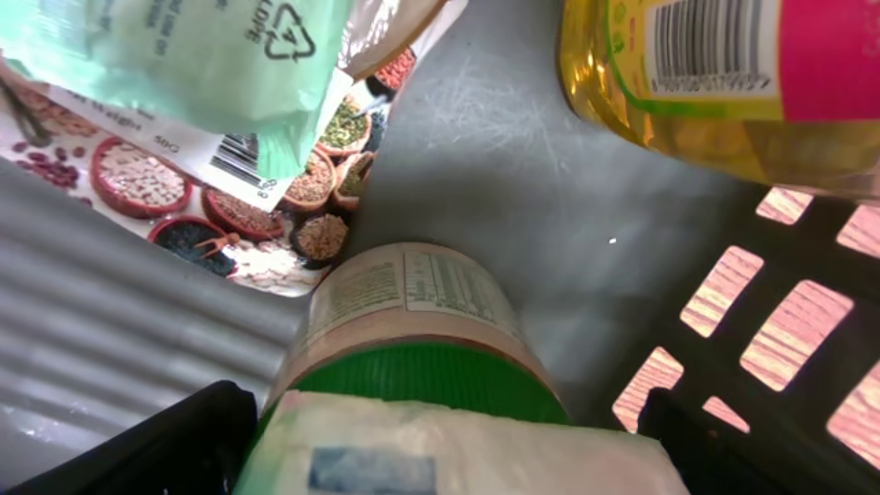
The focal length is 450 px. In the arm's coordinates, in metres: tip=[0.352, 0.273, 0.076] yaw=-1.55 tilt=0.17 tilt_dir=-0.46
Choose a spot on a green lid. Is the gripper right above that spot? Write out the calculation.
Green lid: at (411, 374)
Going straight down, the gripper lands at: (425, 301)
Gap right in the image: about -0.005 m
Gap up in the image: about 0.016 m (as if seen from straight overhead; perspective puts the point's pixel below the landing spot)
Image right, in the arm's axes = (cos(yaw), sin(yaw)) = (cos(-1.55), sin(-1.55)) = (0.021, -1.000)
Image up, in the arm's axes = (-sin(yaw), cos(yaw)) = (1.000, 0.021)
Move = gap right * image right + gap up * image up = -0.005 * (0.021, -1.000) + 0.016 * (1.000, 0.021) = (0.016, 0.005) m
Target = tip + move = (0.352, 0.273) + (0.016, 0.005) = (0.368, 0.278) m
Length of the move = sqrt(0.016^2 + 0.005^2) = 0.017 m
Lined up (within 0.02 m)? 0.017 < 0.02, so yes
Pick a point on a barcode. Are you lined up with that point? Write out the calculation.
Barcode: at (715, 76)
Going straight down, the gripper lands at: (425, 301)
Gap right in the image: about 0.042 m
Gap up in the image: about 0.066 m
Image right, in the arm's axes = (cos(yaw), sin(yaw)) = (cos(-1.55), sin(-1.55)) = (0.021, -1.000)
Image up, in the arm's axes = (-sin(yaw), cos(yaw)) = (1.000, 0.021)
Move = gap right * image right + gap up * image up = 0.042 * (0.021, -1.000) + 0.066 * (1.000, 0.021) = (0.067, -0.041) m
Target = tip + move = (0.352, 0.273) + (0.067, -0.041) = (0.419, 0.232) m
Length of the move = sqrt(0.067^2 + (-0.041)^2) = 0.079 m
Lined up (within 0.02 m)? 0.079 >= 0.02, so no
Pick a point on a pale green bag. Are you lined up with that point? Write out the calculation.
Pale green bag: at (180, 55)
Going straight down, the gripper lands at: (425, 301)
Gap right in the image: about -0.044 m
Gap up in the image: about 0.069 m
Image right, in the arm's axes = (cos(yaw), sin(yaw)) = (cos(-1.55), sin(-1.55)) = (0.021, -1.000)
Image up, in the arm's axes = (-sin(yaw), cos(yaw)) = (1.000, 0.021)
Move = gap right * image right + gap up * image up = -0.044 * (0.021, -1.000) + 0.069 * (1.000, 0.021) = (0.068, 0.045) m
Target = tip + move = (0.352, 0.273) + (0.068, 0.045) = (0.420, 0.318) m
Length of the move = sqrt(0.068^2 + 0.045^2) = 0.082 m
Lined up (within 0.02 m)? 0.082 >= 0.02, so no
